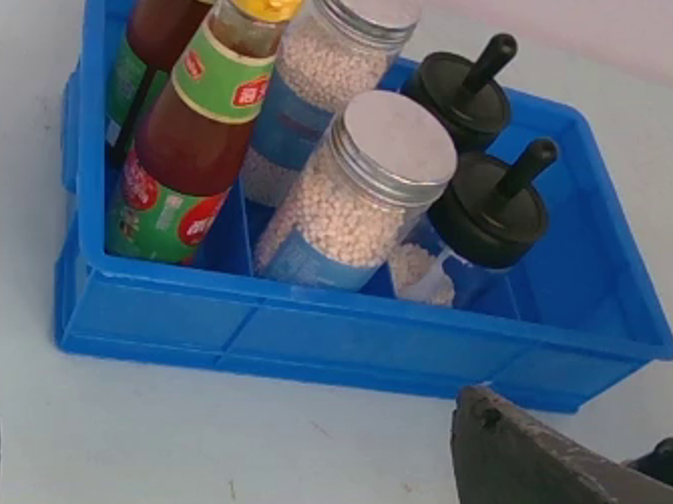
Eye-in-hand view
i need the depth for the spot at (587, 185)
0.592m
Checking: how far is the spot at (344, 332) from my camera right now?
0.442m
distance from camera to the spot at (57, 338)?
0.419m
